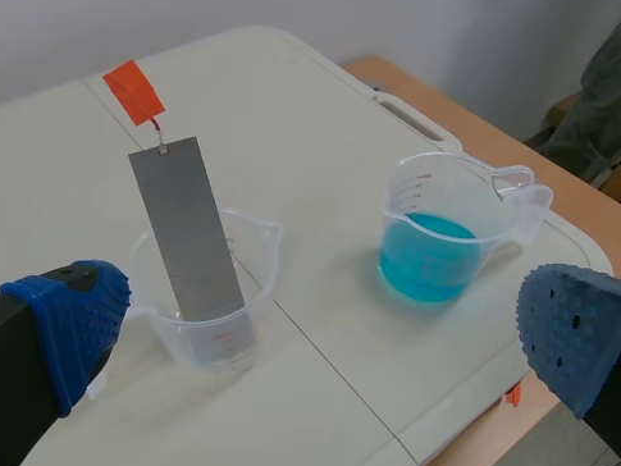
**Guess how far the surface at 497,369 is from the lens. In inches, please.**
approximately 14.4 in

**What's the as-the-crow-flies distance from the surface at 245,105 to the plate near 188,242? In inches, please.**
approximately 11.2 in

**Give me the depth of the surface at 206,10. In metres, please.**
approximately 0.783 m

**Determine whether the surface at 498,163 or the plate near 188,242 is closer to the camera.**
the plate near 188,242

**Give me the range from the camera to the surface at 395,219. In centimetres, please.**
approximately 35.0 cm

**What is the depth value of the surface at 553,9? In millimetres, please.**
approximately 1466 mm

